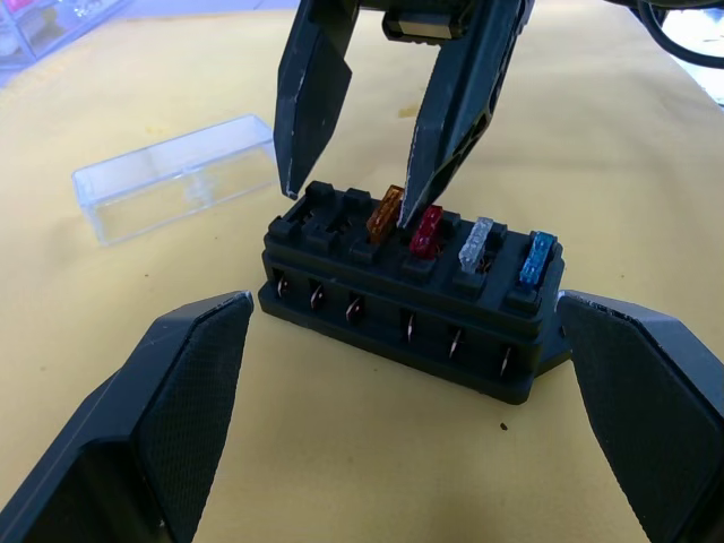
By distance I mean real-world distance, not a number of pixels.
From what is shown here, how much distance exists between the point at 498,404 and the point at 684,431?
0.082m

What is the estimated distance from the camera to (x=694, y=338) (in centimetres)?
7.1

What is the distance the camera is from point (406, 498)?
121 millimetres

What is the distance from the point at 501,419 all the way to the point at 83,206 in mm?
203

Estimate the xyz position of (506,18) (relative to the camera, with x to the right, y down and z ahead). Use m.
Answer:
(0.039, -0.069, 0.120)

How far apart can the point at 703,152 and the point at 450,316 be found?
0.643 ft

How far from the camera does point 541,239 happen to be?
0.477 feet

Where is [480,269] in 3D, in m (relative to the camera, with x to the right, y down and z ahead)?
(0.038, -0.001, 0.145)

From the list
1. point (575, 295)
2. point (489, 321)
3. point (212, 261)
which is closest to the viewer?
point (575, 295)

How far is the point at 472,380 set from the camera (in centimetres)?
14.2

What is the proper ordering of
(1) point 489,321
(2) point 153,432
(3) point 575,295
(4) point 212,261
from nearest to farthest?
(2) point 153,432 < (3) point 575,295 < (1) point 489,321 < (4) point 212,261

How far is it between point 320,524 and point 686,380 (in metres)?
0.094

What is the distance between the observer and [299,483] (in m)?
0.125

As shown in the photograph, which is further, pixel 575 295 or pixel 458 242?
pixel 458 242

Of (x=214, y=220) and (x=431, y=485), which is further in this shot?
(x=214, y=220)

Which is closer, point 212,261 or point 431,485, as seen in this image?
point 431,485

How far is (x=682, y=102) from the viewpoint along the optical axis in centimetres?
27.2

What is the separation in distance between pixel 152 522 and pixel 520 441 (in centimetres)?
10.4

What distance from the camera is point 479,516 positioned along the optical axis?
11.7cm

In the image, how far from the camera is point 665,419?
0.066 metres

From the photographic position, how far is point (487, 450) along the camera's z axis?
130 mm

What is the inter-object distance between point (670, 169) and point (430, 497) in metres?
0.206

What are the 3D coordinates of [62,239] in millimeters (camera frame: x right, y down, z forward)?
(-145, -16, 212)
